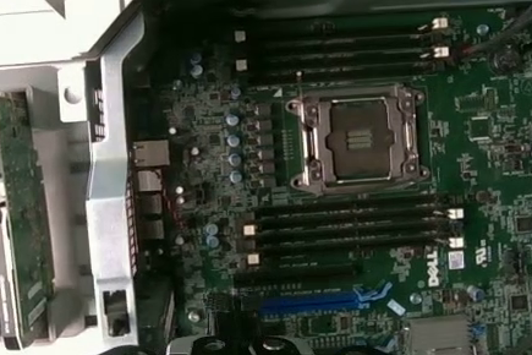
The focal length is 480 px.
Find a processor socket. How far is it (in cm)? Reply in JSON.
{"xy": [360, 142], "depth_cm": 35.4}
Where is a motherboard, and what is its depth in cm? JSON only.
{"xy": [340, 173], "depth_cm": 35.4}
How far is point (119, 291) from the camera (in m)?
0.206
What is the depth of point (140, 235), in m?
0.335
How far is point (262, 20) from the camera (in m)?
0.352
